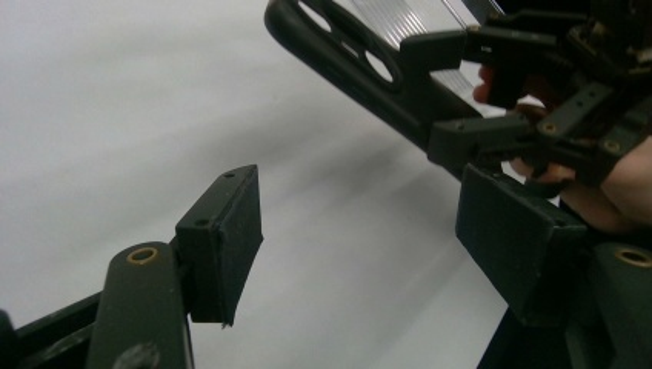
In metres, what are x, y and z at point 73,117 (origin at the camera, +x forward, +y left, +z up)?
(0.178, 0.135, 0.036)

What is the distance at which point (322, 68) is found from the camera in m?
0.14

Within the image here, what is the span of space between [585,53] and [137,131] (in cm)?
24.6

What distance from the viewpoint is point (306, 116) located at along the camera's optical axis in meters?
0.26

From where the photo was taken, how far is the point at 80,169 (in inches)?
6.67

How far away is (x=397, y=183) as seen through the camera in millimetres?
276

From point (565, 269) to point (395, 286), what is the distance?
17.2 centimetres

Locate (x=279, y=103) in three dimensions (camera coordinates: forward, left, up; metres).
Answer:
(0.249, 0.034, 0.060)

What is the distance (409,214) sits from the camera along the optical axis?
0.880 feet

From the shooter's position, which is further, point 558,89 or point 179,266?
point 558,89

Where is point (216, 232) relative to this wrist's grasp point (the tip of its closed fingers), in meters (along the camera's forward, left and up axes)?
(-0.044, 0.033, -0.003)

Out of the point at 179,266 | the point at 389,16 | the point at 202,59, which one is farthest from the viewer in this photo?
the point at 389,16

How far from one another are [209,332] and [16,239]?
0.318 ft

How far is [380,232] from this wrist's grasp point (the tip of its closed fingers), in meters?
0.14

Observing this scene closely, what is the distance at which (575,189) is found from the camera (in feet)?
0.74

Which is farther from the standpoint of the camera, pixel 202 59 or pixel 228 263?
pixel 202 59

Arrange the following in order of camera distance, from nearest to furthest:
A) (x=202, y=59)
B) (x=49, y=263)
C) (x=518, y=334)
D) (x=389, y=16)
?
(x=49, y=263)
(x=202, y=59)
(x=518, y=334)
(x=389, y=16)

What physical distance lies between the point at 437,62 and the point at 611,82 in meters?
0.09

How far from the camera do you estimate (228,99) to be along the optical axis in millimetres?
230

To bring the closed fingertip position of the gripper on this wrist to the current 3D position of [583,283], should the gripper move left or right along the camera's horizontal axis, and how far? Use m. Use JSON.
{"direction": "right", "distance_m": 0.044}

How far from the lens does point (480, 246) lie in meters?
0.10

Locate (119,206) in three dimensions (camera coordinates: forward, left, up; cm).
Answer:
(17.2, 10.7, -1.2)

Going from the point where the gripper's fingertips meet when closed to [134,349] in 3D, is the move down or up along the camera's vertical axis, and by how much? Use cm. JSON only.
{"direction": "down", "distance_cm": 1.6}

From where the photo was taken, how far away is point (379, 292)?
0.23 metres

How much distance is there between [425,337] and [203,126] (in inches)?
8.11

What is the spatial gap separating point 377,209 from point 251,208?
0.567 ft

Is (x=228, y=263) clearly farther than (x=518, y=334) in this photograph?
No
